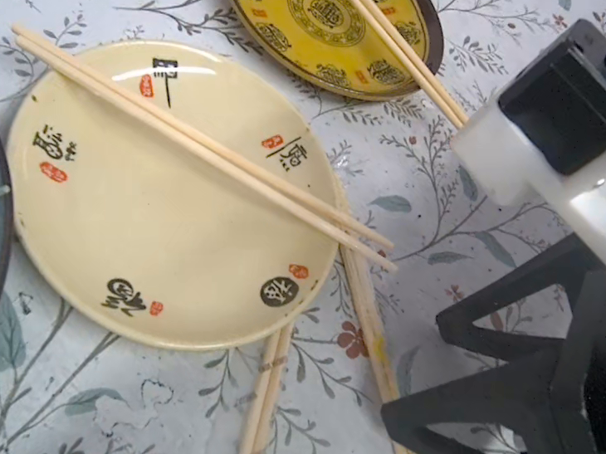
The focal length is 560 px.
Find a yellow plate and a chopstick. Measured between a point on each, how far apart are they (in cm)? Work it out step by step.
Yellow plate: pixel (155, 243), depth ≈ 24.1 cm
Chopstick: pixel (332, 222), depth ≈ 26.9 cm
Offset in the image plane ≈ 8.1 cm
Depth offset = 26.9 − 24.1 = 2.8 cm
Total distance = √(offset in the image plane² + depth offset²) = √(8.1² + 2.8²) = 8.6 cm
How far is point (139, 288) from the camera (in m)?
0.228
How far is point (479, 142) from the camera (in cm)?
16.5
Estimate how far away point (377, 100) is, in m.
0.318
